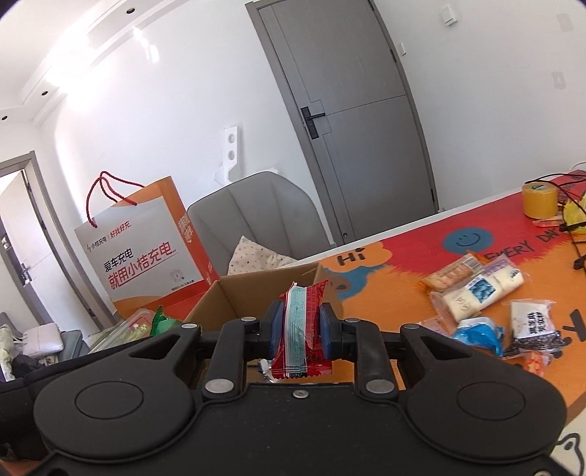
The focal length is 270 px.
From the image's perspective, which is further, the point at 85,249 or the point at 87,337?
the point at 87,337

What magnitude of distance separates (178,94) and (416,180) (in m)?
1.849

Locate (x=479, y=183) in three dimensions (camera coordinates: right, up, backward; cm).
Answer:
(94.2, 30.4, -119.6)

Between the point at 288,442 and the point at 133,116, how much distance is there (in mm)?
2307

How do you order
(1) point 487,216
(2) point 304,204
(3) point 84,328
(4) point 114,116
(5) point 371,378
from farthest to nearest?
1. (3) point 84,328
2. (4) point 114,116
3. (2) point 304,204
4. (1) point 487,216
5. (5) point 371,378

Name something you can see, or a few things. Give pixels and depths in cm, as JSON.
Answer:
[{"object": "grey door", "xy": [352, 110], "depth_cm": 167.4}, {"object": "patterned table mat", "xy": [396, 256], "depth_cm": 44.8}, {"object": "grey chair", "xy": [256, 216], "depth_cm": 96.7}, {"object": "red snack packet", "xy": [302, 330], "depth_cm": 11.5}]

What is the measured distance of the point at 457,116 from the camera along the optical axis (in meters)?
1.149

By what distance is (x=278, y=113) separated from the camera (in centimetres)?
169.3

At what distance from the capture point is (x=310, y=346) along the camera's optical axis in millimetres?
109

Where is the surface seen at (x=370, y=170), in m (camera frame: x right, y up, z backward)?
(0.489, 0.499, -1.834)

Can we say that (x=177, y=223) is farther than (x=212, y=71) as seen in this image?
No

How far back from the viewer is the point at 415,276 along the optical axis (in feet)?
1.241

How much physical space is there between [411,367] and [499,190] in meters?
1.325

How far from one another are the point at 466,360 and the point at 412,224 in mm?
508

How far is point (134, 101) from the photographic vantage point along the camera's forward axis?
63.93 inches

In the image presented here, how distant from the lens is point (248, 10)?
137.9cm

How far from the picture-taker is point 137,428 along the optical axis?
0.037 m

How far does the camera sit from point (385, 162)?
1.806m
